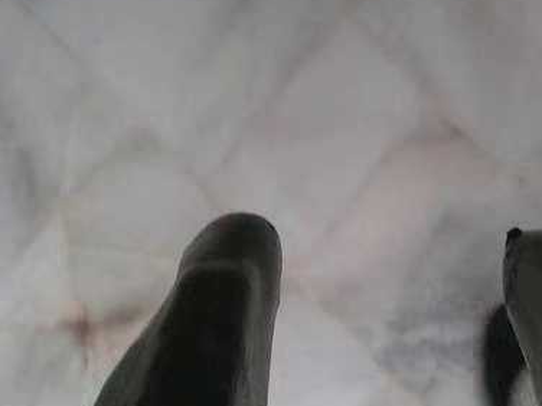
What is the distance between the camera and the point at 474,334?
0.625 meters

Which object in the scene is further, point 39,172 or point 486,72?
point 39,172

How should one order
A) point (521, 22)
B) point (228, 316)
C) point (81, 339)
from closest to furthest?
point (228, 316)
point (521, 22)
point (81, 339)

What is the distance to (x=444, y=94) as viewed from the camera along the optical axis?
0.651m

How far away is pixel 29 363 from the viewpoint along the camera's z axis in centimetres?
73.1

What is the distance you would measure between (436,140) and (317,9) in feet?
0.695

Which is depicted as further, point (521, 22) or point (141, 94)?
point (141, 94)

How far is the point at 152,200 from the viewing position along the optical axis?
2.345ft

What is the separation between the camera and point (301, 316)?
0.666m

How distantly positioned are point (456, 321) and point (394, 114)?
0.795 ft

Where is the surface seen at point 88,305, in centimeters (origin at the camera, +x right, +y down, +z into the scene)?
(-21.0, 12.0, 72.0)

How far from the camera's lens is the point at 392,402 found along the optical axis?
63.8 cm

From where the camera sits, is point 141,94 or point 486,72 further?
point 141,94

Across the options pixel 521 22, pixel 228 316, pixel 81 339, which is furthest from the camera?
pixel 81 339

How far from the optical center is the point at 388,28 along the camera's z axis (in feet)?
2.204

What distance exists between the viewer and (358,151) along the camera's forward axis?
668 millimetres

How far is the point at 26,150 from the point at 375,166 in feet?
1.398

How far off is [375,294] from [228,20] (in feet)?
1.218

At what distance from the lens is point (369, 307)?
0.651 m

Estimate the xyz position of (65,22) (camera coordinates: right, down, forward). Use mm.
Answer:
(-255, -228, 764)

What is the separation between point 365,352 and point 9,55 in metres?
0.570

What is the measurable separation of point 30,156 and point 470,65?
0.538 m

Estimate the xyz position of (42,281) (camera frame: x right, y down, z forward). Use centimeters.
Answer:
(-26.8, 9.2, 73.5)
